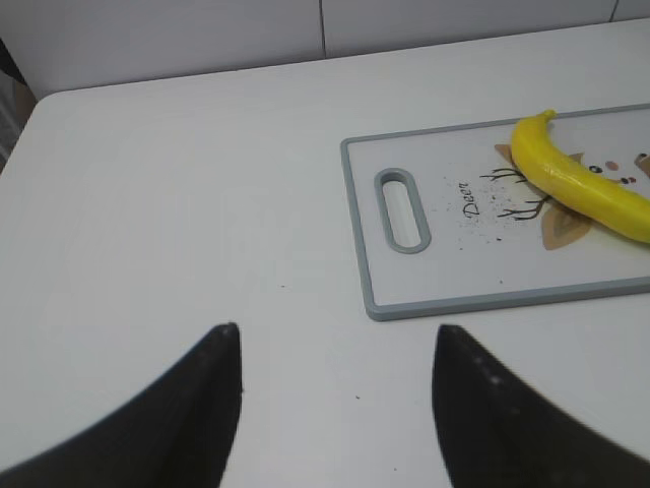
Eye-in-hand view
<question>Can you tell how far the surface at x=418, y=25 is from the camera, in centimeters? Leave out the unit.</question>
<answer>66.6</answer>
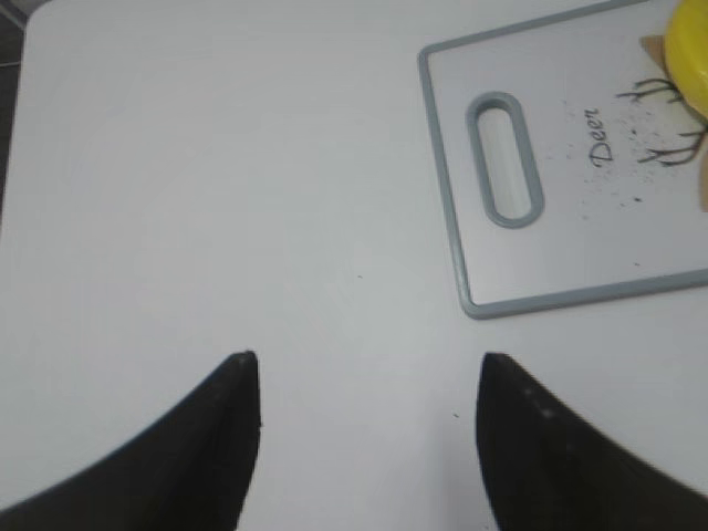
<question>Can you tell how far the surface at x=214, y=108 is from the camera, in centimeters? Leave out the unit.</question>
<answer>46.3</answer>
